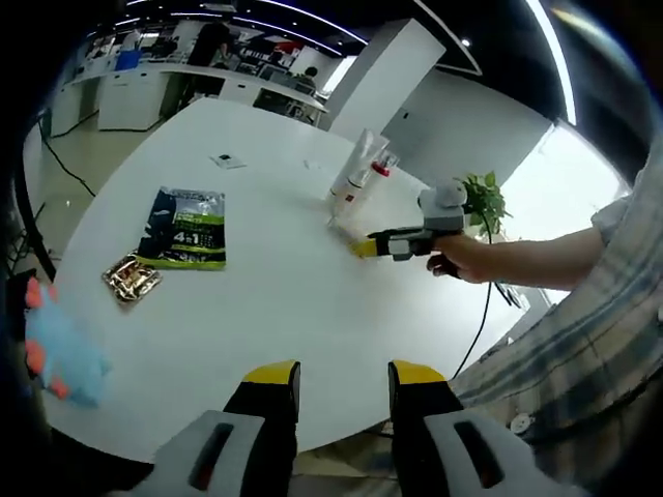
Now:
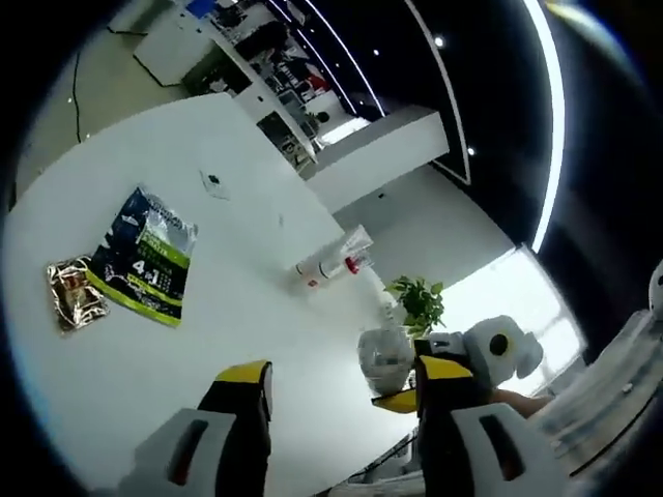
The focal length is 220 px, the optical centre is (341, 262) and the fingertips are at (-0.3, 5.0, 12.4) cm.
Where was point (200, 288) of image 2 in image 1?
[239, 235]
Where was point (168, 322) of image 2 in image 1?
[215, 267]
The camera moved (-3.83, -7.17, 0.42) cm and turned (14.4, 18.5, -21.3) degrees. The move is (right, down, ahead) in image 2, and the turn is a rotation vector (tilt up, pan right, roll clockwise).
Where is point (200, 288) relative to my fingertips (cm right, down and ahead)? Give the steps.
Same point in image 1: (239, 235)
Lens distortion: too large to triangulate
Estimated depth ≈ 22.8 cm
Right of the camera ≈ -17.3 cm
Down from the camera ≈ 3.2 cm
Offset = (right, down, depth) - fingertips = (-17.3, 3.2, 22.8) - (-0.3, 5.0, 12.4) = (-17.0, -1.8, 10.4) cm
If I closed now, would that point be between the fingertips? no
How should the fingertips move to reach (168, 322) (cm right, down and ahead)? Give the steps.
Same point in image 1: (215, 267)
Lens distortion: too large to triangulate
Estimated depth ≈ 16.1 cm
Right of the camera ≈ -17.1 cm
Down from the camera ≈ 6.0 cm
Offset = (right, down, depth) - fingertips = (-17.1, 6.0, 16.1) - (-0.3, 5.0, 12.4) = (-16.8, 1.0, 3.7) cm
If I closed now, would that point be between the fingertips? no
